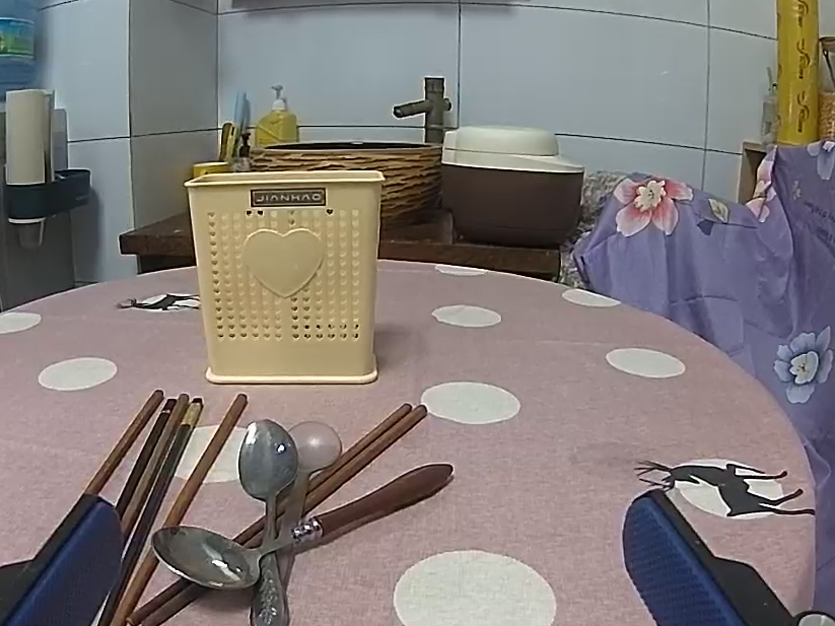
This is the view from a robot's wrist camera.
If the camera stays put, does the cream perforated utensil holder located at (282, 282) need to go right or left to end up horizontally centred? right
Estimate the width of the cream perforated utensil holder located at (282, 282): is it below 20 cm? yes
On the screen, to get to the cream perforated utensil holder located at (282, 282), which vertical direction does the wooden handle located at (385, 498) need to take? up
